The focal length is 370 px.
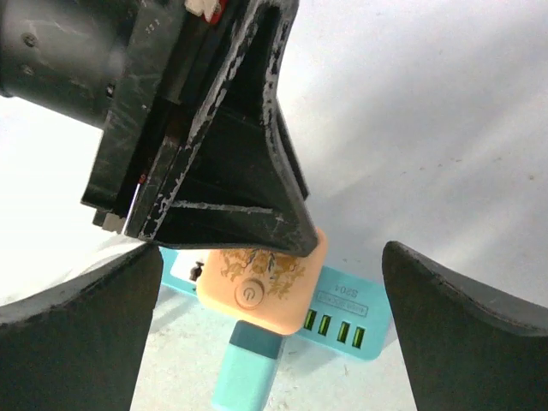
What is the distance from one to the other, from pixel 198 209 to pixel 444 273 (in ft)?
0.302

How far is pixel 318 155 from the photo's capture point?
312 millimetres

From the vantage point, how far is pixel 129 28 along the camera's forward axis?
0.341 ft

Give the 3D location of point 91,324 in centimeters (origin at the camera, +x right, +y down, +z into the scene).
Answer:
(-4.7, 3.1, 9.4)

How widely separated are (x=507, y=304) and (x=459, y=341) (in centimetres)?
1.4

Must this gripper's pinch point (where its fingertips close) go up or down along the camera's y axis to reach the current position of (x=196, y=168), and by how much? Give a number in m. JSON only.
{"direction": "up", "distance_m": 0.032}

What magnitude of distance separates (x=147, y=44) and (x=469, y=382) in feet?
0.361

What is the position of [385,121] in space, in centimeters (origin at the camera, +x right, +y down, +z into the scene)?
(9.8, -7.4, 32.2)

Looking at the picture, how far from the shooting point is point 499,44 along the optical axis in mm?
350

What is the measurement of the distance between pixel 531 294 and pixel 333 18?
12.02 inches

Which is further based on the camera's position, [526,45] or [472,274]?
[526,45]

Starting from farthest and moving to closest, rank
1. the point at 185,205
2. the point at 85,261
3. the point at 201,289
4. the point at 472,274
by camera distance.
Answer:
1. the point at 85,261
2. the point at 472,274
3. the point at 201,289
4. the point at 185,205

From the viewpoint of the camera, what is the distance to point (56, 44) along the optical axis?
0.101 metres

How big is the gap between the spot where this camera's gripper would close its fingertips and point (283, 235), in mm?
16

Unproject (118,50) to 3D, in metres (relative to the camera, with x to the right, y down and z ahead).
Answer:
(-0.044, -0.044, 0.104)

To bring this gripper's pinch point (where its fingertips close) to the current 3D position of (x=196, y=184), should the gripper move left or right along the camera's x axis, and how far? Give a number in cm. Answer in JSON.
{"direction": "left", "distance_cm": 2.8}

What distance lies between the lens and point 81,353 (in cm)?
8.9

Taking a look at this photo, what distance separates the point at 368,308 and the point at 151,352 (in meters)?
0.152

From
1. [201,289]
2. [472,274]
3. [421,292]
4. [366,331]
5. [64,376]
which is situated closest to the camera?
[64,376]

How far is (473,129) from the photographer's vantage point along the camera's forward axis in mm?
314

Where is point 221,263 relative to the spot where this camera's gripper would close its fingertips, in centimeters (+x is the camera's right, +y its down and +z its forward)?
(-2.5, 1.1, 3.7)

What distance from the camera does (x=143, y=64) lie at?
9.4 centimetres

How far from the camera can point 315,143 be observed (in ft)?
1.041

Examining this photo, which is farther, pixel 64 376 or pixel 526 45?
pixel 526 45

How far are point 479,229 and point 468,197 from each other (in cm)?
2.7

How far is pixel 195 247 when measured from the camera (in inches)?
5.92

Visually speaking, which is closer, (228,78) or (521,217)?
(228,78)
